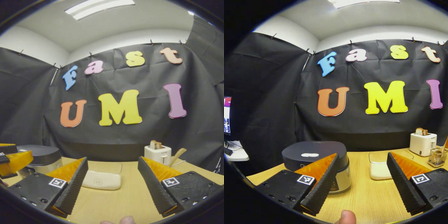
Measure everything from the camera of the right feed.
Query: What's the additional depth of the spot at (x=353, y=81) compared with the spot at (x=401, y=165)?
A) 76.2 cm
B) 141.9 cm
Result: A) 76.2 cm
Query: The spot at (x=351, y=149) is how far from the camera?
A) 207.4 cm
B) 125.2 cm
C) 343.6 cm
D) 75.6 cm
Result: D) 75.6 cm
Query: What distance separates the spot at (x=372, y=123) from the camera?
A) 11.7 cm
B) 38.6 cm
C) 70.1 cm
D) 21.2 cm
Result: C) 70.1 cm
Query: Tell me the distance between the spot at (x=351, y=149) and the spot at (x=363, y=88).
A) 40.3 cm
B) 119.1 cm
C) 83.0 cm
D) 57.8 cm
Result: D) 57.8 cm
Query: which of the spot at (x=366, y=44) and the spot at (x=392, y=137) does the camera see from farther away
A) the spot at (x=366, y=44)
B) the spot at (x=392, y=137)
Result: A) the spot at (x=366, y=44)
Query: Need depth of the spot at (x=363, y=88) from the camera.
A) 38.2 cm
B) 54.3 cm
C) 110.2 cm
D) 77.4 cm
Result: D) 77.4 cm
